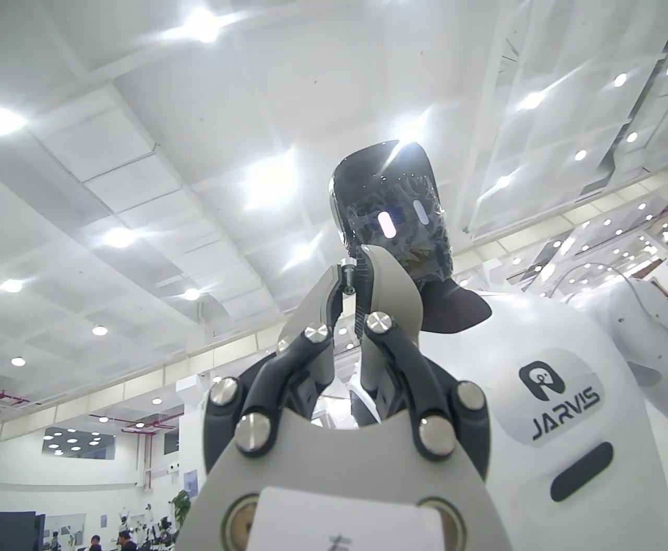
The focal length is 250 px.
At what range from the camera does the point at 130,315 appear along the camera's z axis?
3999 mm

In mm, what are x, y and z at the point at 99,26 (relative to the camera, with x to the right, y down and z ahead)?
(-2387, -2309, 2051)

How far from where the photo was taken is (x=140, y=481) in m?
4.969

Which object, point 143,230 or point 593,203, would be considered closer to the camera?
point 143,230

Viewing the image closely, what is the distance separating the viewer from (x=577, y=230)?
4.461m

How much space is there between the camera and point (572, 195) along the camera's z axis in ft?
15.294

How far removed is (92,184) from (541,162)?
654.6cm

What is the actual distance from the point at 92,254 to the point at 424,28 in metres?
5.081

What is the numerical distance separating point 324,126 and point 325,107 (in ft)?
0.698

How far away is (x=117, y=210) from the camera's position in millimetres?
3075

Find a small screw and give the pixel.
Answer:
(348,274)

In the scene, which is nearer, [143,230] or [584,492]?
[584,492]

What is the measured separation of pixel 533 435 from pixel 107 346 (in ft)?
20.545

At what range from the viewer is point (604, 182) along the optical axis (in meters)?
4.389

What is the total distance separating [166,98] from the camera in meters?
2.589

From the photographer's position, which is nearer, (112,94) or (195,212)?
(112,94)

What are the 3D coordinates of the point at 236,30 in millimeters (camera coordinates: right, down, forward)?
(-1085, -2349, 2350)

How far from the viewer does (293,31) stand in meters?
2.504
